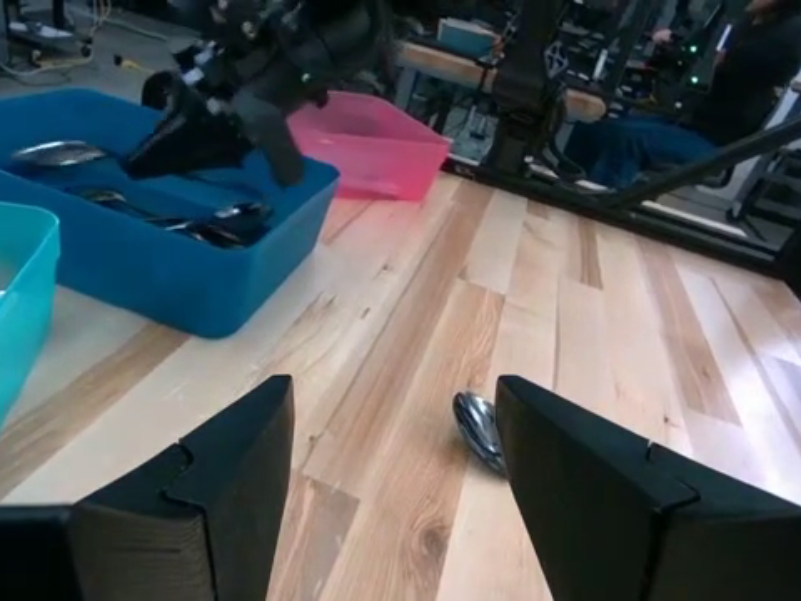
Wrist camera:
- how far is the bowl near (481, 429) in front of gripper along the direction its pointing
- Along the gripper's pointing direction, the bowl near (481, 429) lies ahead of the fingertips by 15.1 centimeters.
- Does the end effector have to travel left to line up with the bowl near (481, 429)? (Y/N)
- N
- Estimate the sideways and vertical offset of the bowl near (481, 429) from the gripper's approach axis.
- To line the gripper up with the bowl near (481, 429) in its own frame, it should move 6.1 centimeters right and 10.5 centimeters down.
